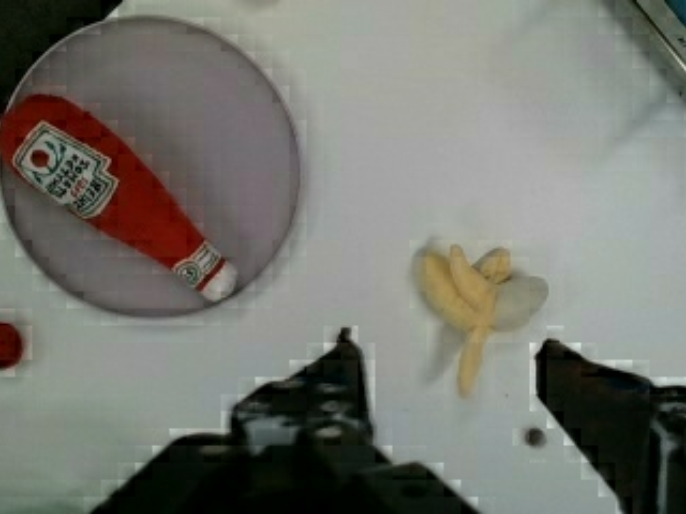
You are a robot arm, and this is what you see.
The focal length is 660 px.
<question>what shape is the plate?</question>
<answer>round, like a circle</answer>
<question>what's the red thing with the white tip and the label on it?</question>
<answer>it looks like a ketchup bottle, maybe a soft toy one.</answer>
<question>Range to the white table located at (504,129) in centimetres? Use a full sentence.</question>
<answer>The distance between the lens and the white table located at (504,129) is 58.0 cm.</answer>
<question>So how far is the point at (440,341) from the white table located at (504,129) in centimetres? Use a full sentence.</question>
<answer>The actual distance between the point at (440,341) and the white table located at (504,129) is close to 19.3 cm.</answer>
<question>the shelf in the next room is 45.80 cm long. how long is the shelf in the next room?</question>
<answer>the shelf in the next room is 45.80 cm long.</answer>
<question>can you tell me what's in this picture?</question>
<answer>a robot gripper is over a white surface with a toy-like yellow object between its fingers and a plate holding a red bottle off to the left.</answer>
